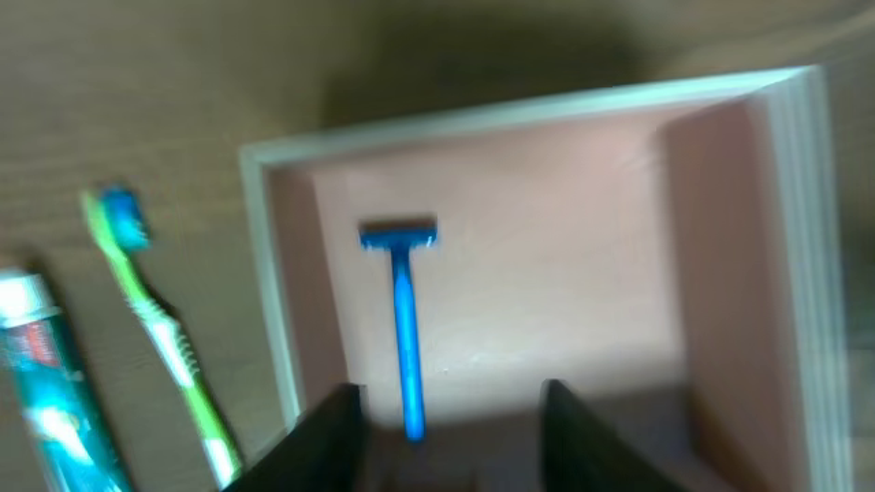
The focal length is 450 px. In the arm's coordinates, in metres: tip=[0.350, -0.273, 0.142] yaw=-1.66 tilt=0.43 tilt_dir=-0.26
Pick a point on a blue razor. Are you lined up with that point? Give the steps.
Blue razor: at (397, 237)
Spot straight below the gripper: (417, 299)
Offset right in the image ≈ -0.011 m
Offset up in the image ≈ 0.033 m
Image right, in the arm's axes = (cos(yaw), sin(yaw)) = (cos(-1.66), sin(-1.66)) = (-0.089, -0.996)
Image up, in the arm's axes = (-sin(yaw), cos(yaw)) = (0.996, -0.089)
Move = offset right × image right + offset up × image up = -0.011 × (-0.089, -0.996) + 0.033 × (0.996, -0.089) = (0.034, 0.008) m
New position = tip + move = (0.350, -0.273) + (0.034, 0.008) = (0.384, -0.265) m
Length of the move = √(0.034² + 0.008²) = 0.035 m
Lined up (within 0.02 m)? 0.035 ≥ 0.02, so no
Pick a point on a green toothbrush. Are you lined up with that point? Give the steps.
Green toothbrush: at (159, 323)
Spot straight below the gripper: (417, 299)
Offset right in the image ≈ -0.133 m
Offset up in the image ≈ -0.013 m
Image right, in the arm's axes = (cos(yaw), sin(yaw)) = (cos(-1.66), sin(-1.66)) = (-0.089, -0.996)
Image up, in the arm's axes = (-sin(yaw), cos(yaw)) = (0.996, -0.089)
Move = offset right × image right + offset up × image up = -0.133 × (-0.089, -0.996) + (-0.013) × (0.996, -0.089) = (-0.001, 0.134) m
New position = tip + move = (0.350, -0.273) + (-0.001, 0.134) = (0.349, -0.139) m
Length of the move = √((-0.001)² + 0.134²) = 0.134 m
Lined up (within 0.02 m)? 0.134 ≥ 0.02, so no
